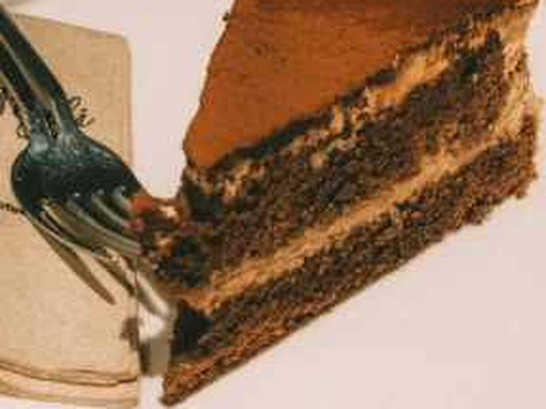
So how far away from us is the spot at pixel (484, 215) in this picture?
about 0.598 m
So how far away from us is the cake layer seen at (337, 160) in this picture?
about 0.615 m
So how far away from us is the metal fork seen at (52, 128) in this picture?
about 0.590 m
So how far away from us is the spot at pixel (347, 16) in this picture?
about 0.612 m
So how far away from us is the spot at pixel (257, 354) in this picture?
about 0.552 m
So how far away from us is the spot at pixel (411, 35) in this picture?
about 0.610 m
